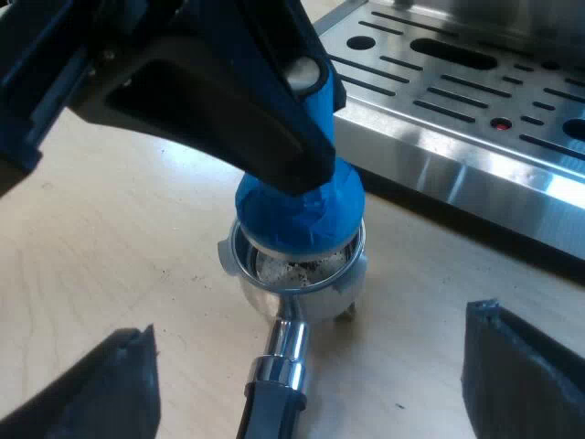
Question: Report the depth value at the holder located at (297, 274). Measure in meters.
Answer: Around 0.247 m.

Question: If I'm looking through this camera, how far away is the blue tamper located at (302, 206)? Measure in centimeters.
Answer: Around 20.3 cm.

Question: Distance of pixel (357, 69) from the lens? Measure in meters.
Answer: Around 0.342 m.

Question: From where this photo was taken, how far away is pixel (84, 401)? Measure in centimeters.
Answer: Around 8.0 cm.

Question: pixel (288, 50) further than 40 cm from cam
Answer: No.

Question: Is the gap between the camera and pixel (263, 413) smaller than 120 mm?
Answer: No.

